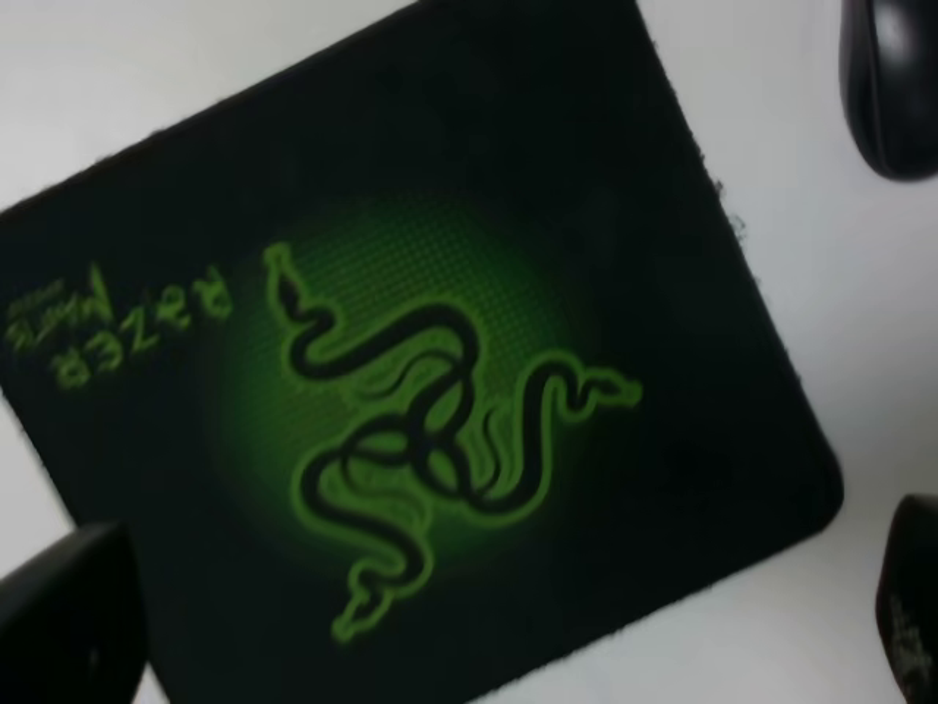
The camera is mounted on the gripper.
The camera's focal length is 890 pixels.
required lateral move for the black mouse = Right.
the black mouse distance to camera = 0.319 m.
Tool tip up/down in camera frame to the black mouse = Up.
